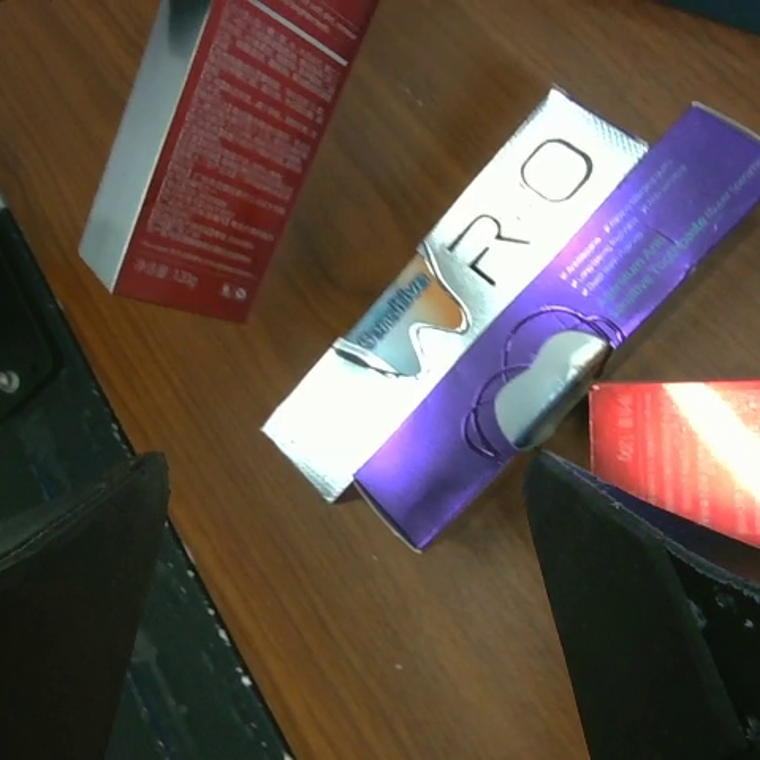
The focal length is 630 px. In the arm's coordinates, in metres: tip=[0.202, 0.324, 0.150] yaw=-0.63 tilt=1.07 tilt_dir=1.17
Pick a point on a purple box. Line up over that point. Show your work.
Purple box: pixel (623, 262)
Spot straight below the gripper: (440, 471)
Error right in the picture: about 0.068 m
Error up in the picture: about 0.073 m
Picture right, in the arm's axes = (cos(yaw), sin(yaw)) = (cos(-0.63), sin(-0.63)) = (0.808, -0.589)
Picture up, in the arm's axes = (-sin(yaw), cos(yaw)) = (0.589, 0.808)
Move = error right * picture right + error up * picture up = 0.068 * (0.808, -0.589) + 0.073 * (0.589, 0.808) = (0.098, 0.019) m
Target = tip + move = (0.202, 0.324) + (0.098, 0.019) = (0.300, 0.343) m
Distance to move = sqrt(0.098^2 + 0.019^2) = 0.100 m
Lined up already (within 0.02 m)? 0.100 >= 0.02, so no
